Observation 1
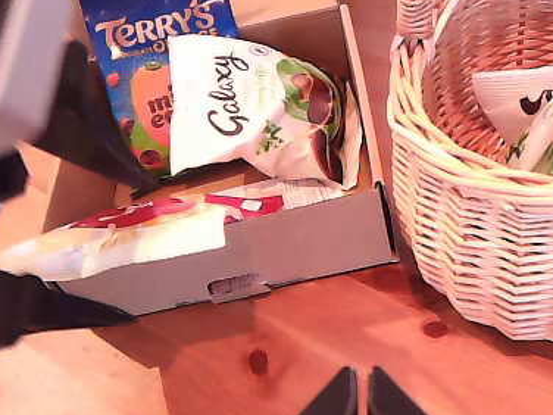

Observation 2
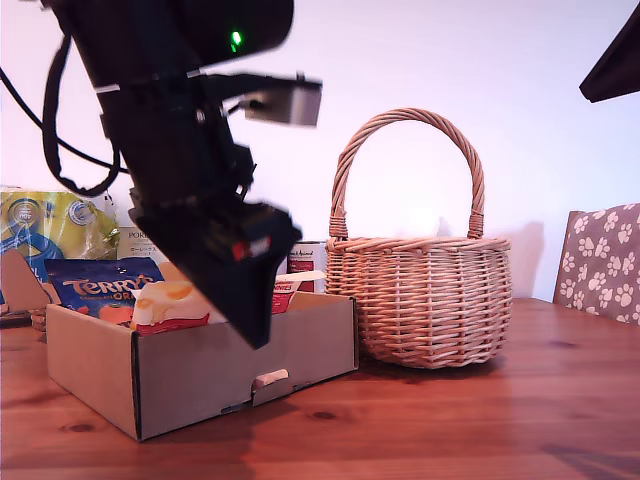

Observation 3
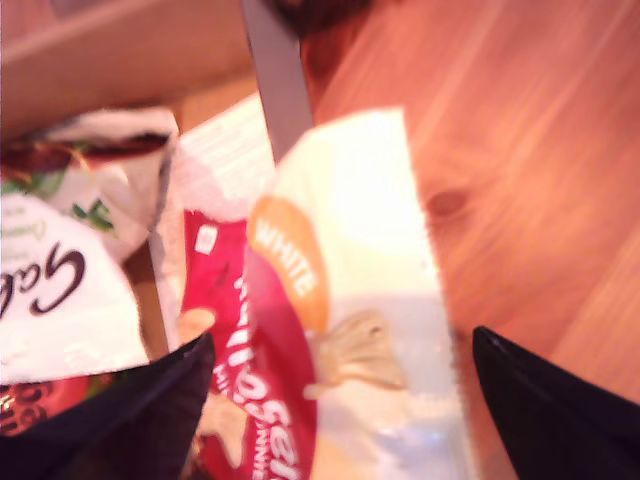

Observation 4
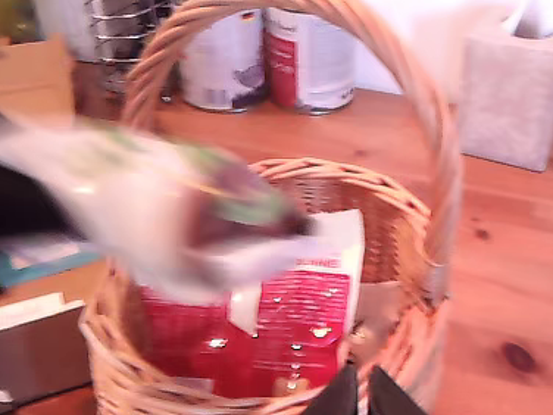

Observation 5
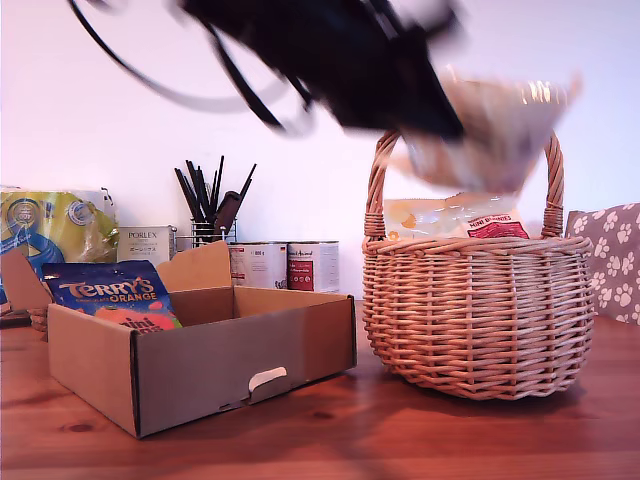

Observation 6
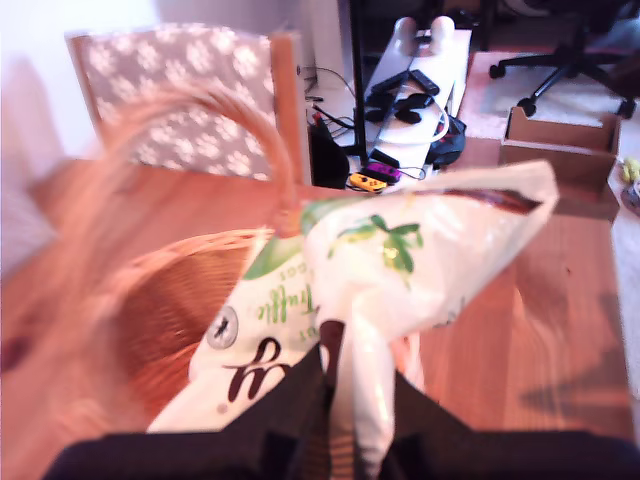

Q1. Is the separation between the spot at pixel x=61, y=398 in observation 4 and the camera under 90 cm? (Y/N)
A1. Y

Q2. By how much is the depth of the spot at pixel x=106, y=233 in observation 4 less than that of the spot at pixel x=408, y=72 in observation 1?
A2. 9.1 cm

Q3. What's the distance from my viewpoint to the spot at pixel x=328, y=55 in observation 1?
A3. approximately 52.2 cm

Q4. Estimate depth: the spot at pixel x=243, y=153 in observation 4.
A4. approximately 69.0 cm

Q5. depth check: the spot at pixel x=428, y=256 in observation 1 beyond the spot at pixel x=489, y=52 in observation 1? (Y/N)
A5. N

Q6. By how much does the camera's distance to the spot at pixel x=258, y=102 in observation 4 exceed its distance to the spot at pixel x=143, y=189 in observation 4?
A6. approximately 55.3 cm

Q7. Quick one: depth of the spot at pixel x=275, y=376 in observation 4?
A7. approximately 31.5 cm

